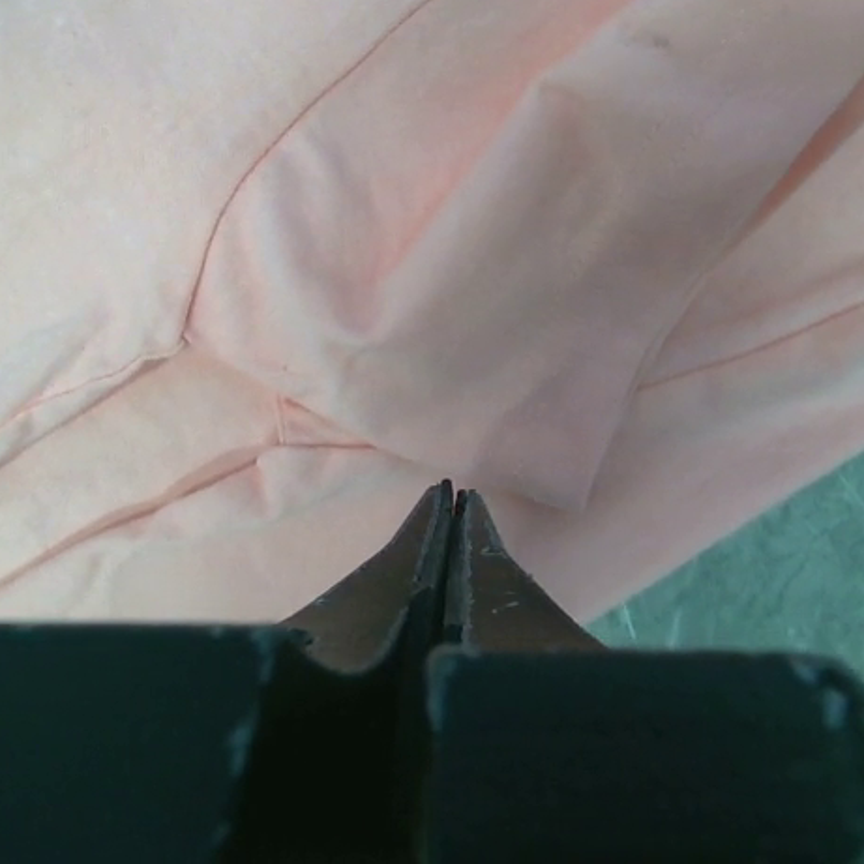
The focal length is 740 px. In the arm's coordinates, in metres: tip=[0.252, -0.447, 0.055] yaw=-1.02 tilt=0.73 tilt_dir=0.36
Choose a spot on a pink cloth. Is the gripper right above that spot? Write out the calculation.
Pink cloth: pixel (274, 246)
Going straight down, the gripper lands at: (444, 475)
Error right in the picture ≈ -0.038 m
Error up in the picture ≈ 0.053 m
Picture right, in the arm's axes = (cos(yaw), sin(yaw)) = (cos(-1.02), sin(-1.02)) = (0.523, -0.852)
Picture up, in the arm's axes = (-sin(yaw), cos(yaw)) = (0.852, 0.523)
Move = error right × picture right + error up × picture up = -0.038 × (0.523, -0.852) + 0.053 × (0.852, 0.523) = (0.025, 0.060) m
Target = tip + move = (0.252, -0.447) + (0.025, 0.060) = (0.277, -0.387) m
Distance to move = √(0.025² + 0.060²) = 0.065 m
Lined up (within 0.02 m)? 0.065 ≥ 0.02, so no
